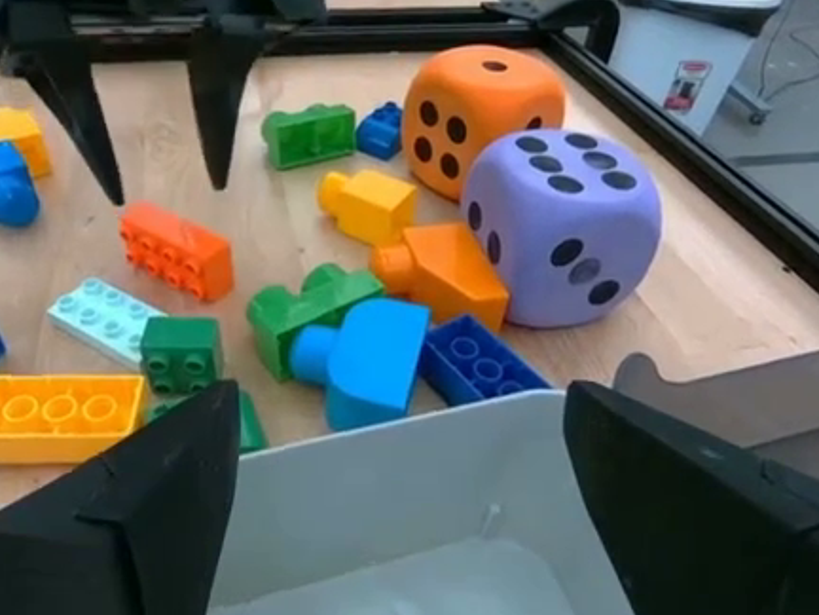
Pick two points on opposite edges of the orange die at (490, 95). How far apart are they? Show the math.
Actual size ≈ 10.7 cm
Edge pixels: (406, 156), (541, 59)
Size in the image = √((541 − 406)² + (156 − 59)²) = 166 px
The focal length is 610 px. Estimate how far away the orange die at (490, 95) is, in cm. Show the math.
Distance = focal length × actual size / size in the image = 610 × 10.7 / 166 = 39.3 cm
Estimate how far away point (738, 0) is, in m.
1.729
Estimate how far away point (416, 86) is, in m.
0.397
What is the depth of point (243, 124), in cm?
48.4
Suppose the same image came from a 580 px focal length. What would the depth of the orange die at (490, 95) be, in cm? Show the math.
Distance = focal length × actual size / size in the image = 580 × 10.7 / 166 = 37.4 cm
